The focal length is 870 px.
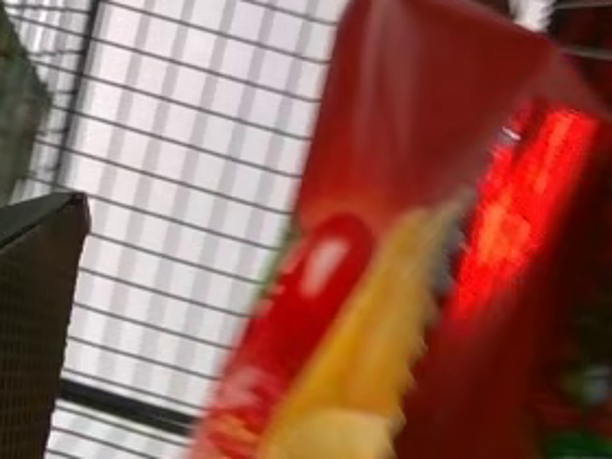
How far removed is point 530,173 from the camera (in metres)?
0.097

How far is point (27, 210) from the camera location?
3.65 inches

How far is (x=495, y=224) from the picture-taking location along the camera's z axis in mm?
99

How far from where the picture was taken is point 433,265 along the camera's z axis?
4.15 inches

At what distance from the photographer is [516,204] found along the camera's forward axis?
0.097 metres

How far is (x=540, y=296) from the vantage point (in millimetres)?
100

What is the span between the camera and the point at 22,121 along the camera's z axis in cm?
25.2

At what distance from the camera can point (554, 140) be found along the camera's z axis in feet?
0.314

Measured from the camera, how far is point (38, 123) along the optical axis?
10.48 inches
